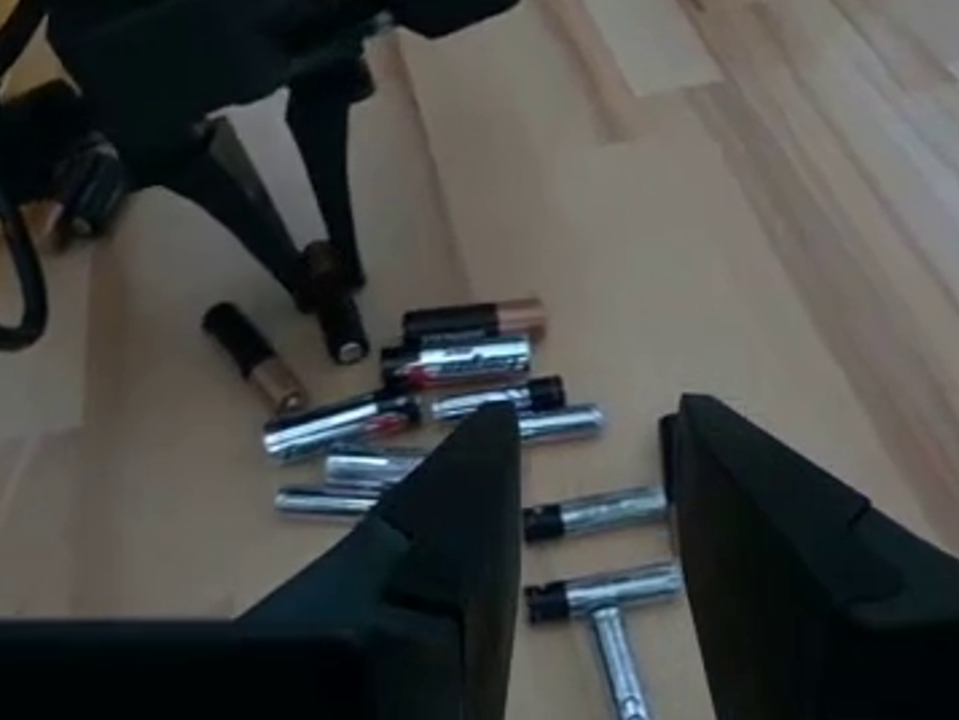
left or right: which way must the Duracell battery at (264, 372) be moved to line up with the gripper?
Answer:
right
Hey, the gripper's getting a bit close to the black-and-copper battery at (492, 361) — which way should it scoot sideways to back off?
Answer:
right
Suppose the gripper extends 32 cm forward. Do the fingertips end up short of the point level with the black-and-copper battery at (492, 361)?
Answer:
No
